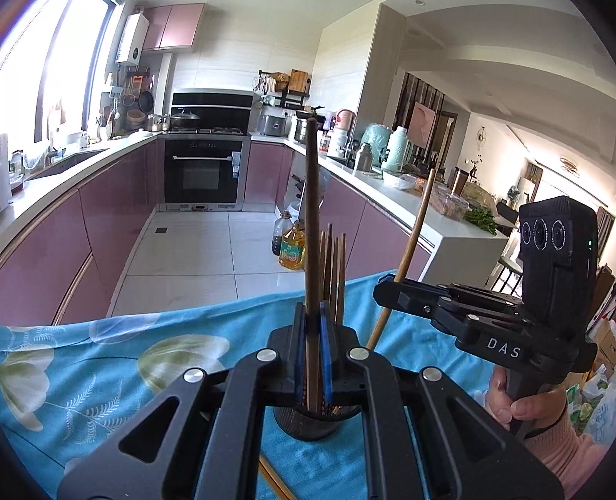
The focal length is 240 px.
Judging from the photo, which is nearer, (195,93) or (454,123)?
(195,93)

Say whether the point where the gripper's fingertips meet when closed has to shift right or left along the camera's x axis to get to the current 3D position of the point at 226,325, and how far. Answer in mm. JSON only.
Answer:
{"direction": "left", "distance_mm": 126}

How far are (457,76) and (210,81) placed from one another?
3287 millimetres

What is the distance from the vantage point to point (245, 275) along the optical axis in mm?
1571

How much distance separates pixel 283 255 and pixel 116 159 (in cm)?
132.4

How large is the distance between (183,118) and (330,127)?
1.426 m

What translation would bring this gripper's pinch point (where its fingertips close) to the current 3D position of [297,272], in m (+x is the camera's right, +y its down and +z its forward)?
(-0.093, 0.139, 1.601)

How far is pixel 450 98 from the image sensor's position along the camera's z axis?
3.140m

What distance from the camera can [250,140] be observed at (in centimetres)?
201.4

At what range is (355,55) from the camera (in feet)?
4.751

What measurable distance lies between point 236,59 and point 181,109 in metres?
0.828

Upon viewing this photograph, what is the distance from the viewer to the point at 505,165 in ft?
10.633

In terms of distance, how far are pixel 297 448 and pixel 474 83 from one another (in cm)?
406.5

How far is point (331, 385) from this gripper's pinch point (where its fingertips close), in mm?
62

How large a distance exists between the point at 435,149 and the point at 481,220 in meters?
3.491

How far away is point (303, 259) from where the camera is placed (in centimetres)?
172.0

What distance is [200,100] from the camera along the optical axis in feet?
6.420

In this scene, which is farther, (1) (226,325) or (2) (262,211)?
(2) (262,211)

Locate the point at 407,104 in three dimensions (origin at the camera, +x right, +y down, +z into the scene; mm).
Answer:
(1484, -2219, 2932)

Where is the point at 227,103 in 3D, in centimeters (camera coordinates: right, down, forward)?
(-89.0, -155.4, 208.1)

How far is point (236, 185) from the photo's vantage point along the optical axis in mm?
2226

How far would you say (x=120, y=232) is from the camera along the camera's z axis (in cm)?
115.2

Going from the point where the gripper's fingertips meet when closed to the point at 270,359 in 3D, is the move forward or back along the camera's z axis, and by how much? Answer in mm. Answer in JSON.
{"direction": "back", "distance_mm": 53}

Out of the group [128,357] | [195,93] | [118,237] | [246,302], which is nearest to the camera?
[128,357]

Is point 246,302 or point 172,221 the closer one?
point 246,302

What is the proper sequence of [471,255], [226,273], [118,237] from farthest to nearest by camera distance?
1. [226,273]
2. [118,237]
3. [471,255]

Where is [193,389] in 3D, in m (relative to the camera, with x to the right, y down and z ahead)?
(-0.038, 0.045, 0.060)
